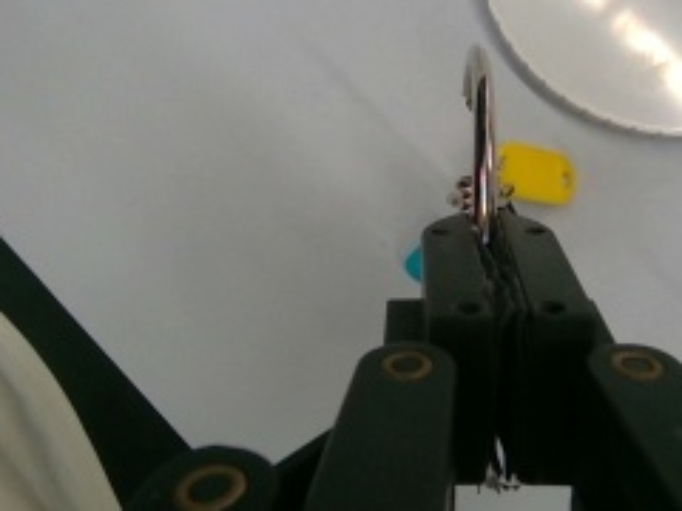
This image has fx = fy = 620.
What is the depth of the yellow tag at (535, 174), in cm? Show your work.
Physical size ≈ 2.3 cm
Endpoints: (529, 201), (542, 149)
Apparent size = √((542 - 529)² + (201 - 149)²) = 54 px
Depth = focal length · physical size / apparent size = 620 · 2.3 / 54 = 26.4 cm
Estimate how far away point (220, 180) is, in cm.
28.6
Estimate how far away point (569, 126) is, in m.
0.260
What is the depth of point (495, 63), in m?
0.263
